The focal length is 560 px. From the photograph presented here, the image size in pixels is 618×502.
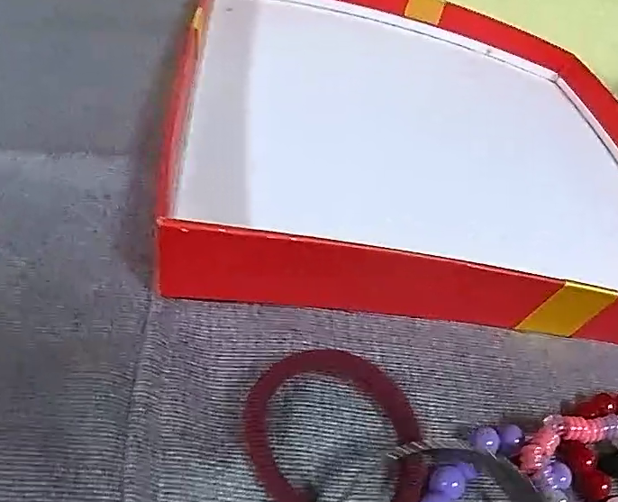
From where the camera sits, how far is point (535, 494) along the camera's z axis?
129 millimetres

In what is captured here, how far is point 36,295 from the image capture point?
148mm

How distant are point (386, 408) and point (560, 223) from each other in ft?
0.462

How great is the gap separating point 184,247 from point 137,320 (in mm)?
25

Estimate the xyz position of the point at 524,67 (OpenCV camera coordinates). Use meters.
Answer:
(0.157, -0.147, 0.381)

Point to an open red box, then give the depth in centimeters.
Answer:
(538, 302), 17.2 centimeters

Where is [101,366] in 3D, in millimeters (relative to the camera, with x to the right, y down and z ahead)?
(-55, 28, 136)

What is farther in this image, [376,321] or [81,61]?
[81,61]

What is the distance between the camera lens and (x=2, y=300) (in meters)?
0.143

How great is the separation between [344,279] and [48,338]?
0.279 feet

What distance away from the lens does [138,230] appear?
0.575 feet

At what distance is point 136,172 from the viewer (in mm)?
196

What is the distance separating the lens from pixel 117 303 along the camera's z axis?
0.501ft

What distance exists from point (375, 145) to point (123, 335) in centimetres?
13.7

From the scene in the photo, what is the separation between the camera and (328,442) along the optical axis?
0.447 ft

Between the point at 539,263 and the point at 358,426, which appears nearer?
the point at 358,426

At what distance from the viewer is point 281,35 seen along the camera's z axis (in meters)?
0.298

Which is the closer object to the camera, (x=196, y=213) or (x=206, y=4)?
(x=196, y=213)

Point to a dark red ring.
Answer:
[258, 440]
